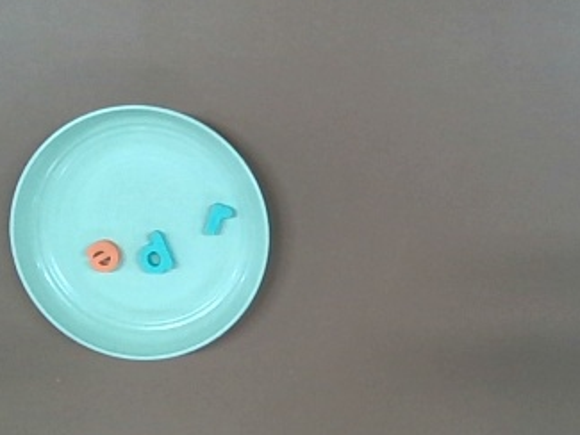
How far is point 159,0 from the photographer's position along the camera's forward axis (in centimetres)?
51.8

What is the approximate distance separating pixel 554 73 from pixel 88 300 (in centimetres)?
40.2

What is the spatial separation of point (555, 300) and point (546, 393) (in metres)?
0.080

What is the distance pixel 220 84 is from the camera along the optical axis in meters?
0.528

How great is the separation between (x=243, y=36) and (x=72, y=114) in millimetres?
146

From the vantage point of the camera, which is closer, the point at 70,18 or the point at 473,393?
the point at 70,18

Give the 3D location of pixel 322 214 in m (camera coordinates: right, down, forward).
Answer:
(0.025, -0.002, 0.545)

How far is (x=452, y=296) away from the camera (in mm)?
556

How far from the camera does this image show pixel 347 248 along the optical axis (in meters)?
0.550

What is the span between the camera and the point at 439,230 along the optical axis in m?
0.546

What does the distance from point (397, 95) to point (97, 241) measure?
0.853 feet

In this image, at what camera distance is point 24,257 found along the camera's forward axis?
531 mm

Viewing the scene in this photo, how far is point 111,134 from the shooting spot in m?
0.526

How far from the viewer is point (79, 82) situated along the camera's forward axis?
529mm

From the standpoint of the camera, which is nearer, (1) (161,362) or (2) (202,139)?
(2) (202,139)

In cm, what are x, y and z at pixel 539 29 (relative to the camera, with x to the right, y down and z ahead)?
(18.6, -14.0, 51.7)

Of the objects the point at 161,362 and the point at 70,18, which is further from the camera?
the point at 161,362

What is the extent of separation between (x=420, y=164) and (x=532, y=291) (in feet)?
0.451

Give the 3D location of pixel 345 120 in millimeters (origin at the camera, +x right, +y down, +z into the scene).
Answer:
(42, -74, 532)

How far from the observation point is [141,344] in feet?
1.804

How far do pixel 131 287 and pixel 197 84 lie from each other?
170 mm
